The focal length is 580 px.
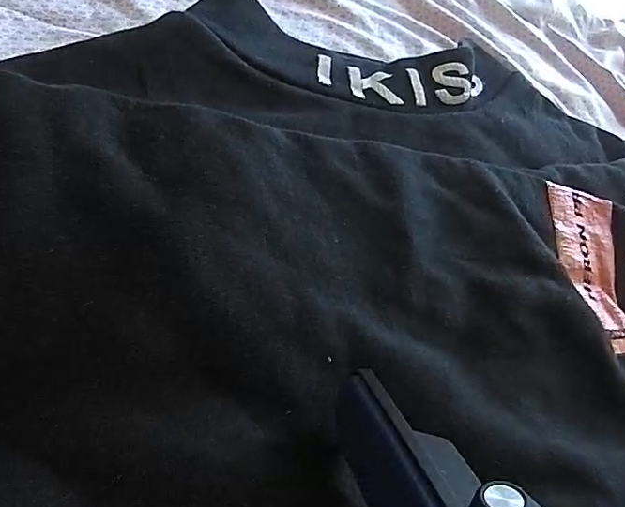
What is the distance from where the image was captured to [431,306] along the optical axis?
0.509 feet

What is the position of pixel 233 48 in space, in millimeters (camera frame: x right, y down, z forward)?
(-25, -72, 193)

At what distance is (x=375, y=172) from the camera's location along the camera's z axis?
177 millimetres

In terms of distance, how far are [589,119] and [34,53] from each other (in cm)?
31.2

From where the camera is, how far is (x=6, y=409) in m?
0.094

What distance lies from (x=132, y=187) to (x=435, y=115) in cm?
14.0

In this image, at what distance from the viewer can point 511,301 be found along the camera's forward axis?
0.545 feet

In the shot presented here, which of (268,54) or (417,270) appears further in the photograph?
(268,54)

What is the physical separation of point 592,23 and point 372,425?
1.489ft

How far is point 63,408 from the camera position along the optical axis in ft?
0.324

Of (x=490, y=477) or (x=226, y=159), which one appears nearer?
(x=490, y=477)

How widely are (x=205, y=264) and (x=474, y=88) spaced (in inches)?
7.09

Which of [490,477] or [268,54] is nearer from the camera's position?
[490,477]

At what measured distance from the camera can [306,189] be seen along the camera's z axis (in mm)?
160

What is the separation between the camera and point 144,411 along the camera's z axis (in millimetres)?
105

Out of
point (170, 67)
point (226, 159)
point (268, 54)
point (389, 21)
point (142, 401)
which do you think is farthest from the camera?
point (389, 21)

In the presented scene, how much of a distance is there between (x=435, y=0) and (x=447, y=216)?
21.6 centimetres

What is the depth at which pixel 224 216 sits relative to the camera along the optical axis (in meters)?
0.137

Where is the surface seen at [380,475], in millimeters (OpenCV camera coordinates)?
(14, 38, 95)

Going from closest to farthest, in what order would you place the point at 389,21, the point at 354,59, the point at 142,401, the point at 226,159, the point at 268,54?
the point at 142,401, the point at 226,159, the point at 268,54, the point at 354,59, the point at 389,21

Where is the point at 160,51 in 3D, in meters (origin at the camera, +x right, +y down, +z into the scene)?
(-0.048, -0.068, 0.179)

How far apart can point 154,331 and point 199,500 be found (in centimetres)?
3.6

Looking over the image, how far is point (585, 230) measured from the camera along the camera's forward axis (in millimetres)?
215
